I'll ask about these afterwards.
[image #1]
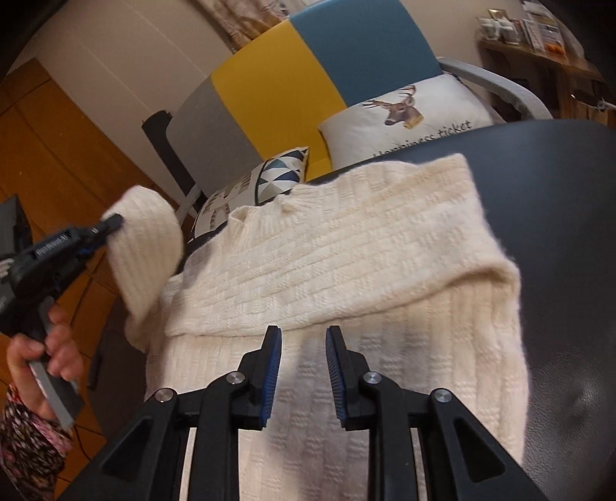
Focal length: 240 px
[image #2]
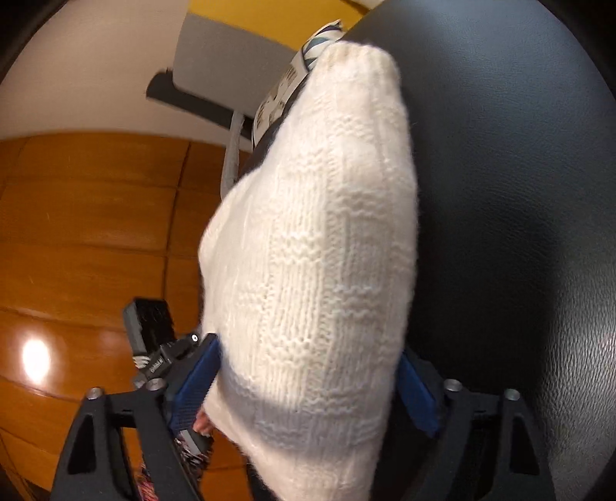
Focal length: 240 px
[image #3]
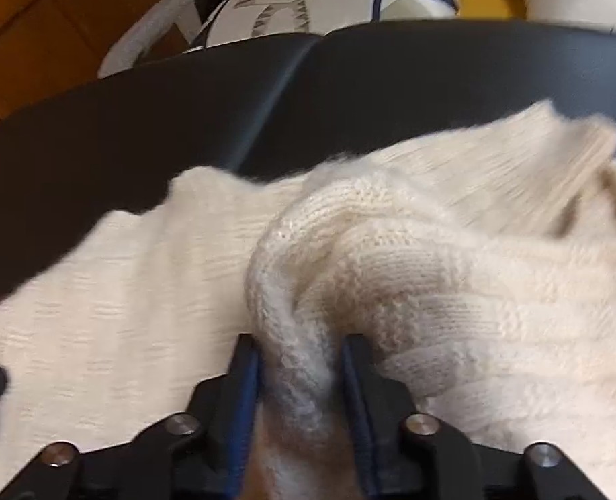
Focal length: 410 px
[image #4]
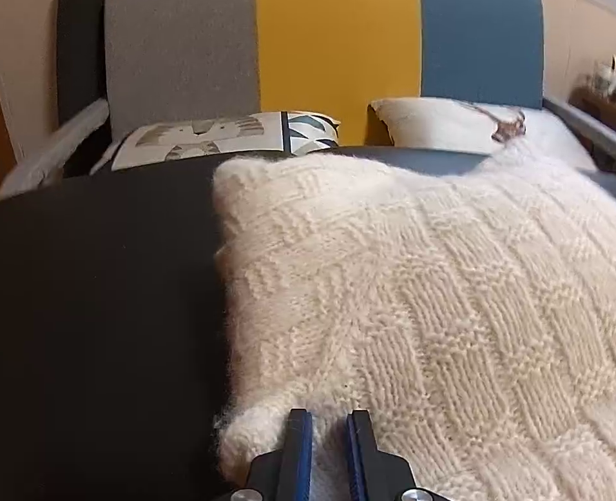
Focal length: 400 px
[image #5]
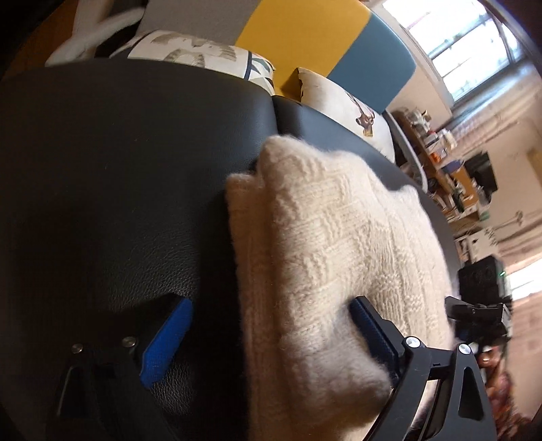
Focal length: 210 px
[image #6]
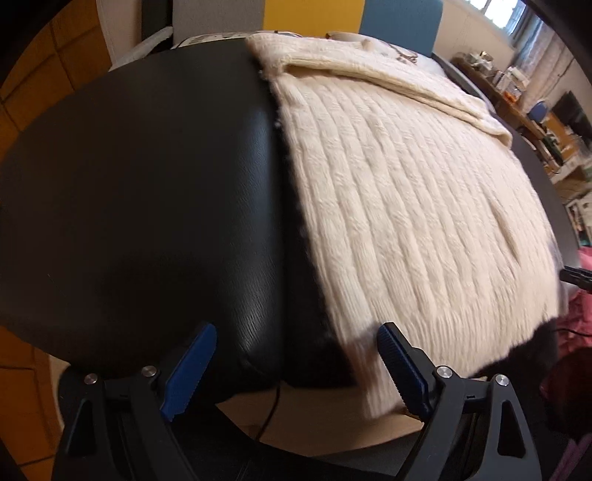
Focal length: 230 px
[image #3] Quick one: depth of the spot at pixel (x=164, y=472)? 0.064 meters
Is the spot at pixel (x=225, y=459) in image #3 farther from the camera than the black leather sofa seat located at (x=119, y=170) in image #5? no
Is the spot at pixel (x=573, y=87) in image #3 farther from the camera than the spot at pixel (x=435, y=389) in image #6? yes
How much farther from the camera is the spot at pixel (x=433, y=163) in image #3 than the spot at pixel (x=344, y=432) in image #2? 0.137 meters
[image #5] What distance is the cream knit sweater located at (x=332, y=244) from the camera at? 0.123 meters
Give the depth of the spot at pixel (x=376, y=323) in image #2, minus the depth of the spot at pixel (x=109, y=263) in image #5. -0.021 meters
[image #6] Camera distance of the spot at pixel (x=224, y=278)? 0.131 meters
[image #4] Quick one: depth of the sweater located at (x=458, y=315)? 0.129 meters
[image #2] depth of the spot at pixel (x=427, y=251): 0.117 meters
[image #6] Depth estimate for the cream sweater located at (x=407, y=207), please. 0.153 meters
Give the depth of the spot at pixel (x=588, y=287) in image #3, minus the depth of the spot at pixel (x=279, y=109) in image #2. -0.416 meters
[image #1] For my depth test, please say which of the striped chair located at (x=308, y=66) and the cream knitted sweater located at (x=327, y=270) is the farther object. the striped chair
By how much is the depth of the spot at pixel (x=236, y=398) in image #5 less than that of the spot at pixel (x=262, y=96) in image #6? 0.081 meters
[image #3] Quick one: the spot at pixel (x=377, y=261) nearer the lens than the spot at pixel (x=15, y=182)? yes
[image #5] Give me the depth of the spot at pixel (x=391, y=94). 0.729 meters
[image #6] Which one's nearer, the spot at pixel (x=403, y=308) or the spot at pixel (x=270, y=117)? the spot at pixel (x=403, y=308)
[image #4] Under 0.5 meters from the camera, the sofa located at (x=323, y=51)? no
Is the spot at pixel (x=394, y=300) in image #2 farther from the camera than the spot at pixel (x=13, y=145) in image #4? no
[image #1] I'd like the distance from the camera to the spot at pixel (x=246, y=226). 0.352 meters
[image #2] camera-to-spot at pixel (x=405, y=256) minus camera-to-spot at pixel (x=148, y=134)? -1.037 meters
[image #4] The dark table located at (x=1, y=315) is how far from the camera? 0.243 meters
